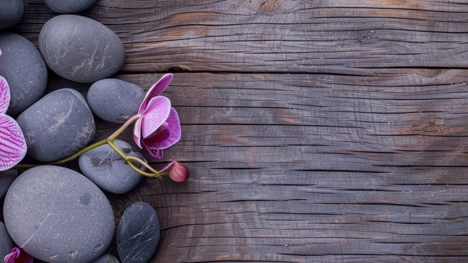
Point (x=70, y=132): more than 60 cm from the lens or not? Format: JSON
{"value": false}
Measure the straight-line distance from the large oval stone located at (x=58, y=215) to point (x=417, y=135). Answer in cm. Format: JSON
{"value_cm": 25.5}
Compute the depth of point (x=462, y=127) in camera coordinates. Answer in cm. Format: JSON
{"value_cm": 45.0}
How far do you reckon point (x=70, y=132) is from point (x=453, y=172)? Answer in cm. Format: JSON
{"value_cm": 26.8}
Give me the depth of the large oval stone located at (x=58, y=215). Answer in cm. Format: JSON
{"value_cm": 41.8}
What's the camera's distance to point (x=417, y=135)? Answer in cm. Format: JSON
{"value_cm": 45.0}
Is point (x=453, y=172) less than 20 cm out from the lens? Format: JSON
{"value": false}
